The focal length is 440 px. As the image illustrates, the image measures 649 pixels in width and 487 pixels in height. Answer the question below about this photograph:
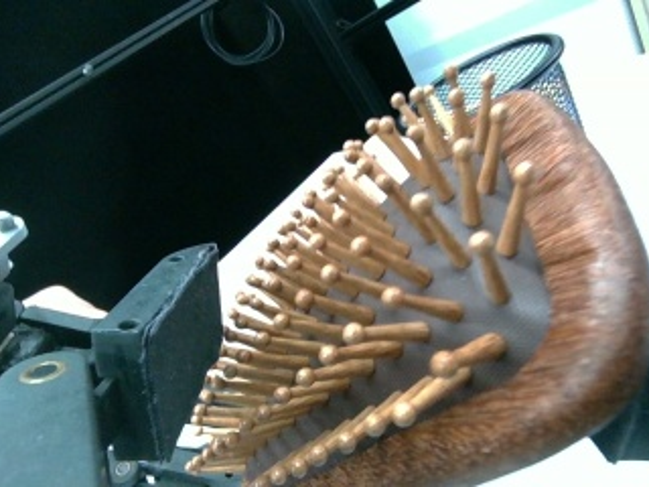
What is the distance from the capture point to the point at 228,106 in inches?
56.89

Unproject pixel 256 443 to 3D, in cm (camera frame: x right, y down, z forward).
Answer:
(-1.9, 5.5, 12.2)

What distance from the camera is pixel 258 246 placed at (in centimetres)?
53.5

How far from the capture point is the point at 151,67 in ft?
4.263

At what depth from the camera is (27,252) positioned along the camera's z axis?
3.790 feet

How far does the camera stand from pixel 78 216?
1211mm

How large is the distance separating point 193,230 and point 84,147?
385 mm

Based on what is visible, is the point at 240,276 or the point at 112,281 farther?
the point at 112,281

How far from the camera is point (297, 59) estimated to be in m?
1.528

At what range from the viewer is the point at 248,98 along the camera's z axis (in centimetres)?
147.8

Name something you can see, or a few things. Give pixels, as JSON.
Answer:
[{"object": "hairbrush", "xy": [589, 335]}]

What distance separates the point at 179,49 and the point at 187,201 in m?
0.465

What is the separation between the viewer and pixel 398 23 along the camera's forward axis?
160.5 cm

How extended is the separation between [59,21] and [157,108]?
1.021 ft

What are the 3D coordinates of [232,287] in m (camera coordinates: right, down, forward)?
(-0.100, 0.047, 0.480)

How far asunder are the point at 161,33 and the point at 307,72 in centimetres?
50.3

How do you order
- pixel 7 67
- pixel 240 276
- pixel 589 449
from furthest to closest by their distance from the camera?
pixel 7 67
pixel 240 276
pixel 589 449

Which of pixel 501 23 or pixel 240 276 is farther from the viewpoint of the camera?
pixel 501 23
